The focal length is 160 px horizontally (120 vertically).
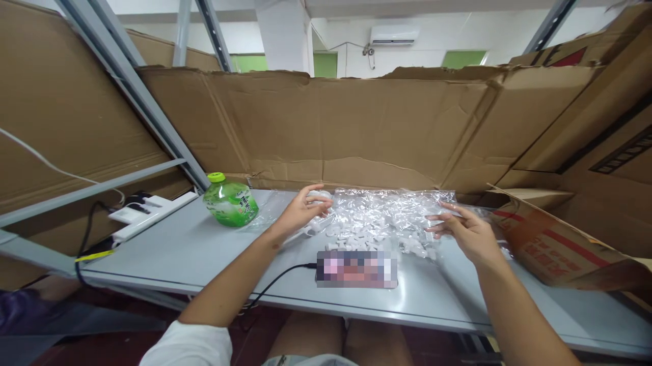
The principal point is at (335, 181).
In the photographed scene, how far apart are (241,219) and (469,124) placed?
67.1 cm

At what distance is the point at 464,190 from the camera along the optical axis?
1.748 feet

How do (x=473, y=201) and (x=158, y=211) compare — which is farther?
(x=473, y=201)

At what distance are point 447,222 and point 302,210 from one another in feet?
0.861

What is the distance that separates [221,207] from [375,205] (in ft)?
1.341

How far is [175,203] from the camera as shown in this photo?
0.518 meters

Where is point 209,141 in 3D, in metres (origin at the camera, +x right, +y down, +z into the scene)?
(-0.420, -0.176, 0.534)

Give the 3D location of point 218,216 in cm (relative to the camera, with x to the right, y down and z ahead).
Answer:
(-29.6, 11.5, 40.6)

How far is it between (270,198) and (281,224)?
31.8 cm

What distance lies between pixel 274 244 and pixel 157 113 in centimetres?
59.0

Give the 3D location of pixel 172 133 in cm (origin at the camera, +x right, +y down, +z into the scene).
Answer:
(-50.5, -19.7, 49.8)

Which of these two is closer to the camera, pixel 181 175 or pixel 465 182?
pixel 465 182

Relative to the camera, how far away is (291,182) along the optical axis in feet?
1.996

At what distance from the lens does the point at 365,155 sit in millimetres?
527

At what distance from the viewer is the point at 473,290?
307mm

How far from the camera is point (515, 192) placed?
43.8 centimetres

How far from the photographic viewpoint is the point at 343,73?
284.5 cm

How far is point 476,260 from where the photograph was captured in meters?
0.261

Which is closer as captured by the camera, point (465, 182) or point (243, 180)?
point (465, 182)

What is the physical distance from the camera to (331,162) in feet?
1.818

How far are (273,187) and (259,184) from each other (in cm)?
5.2
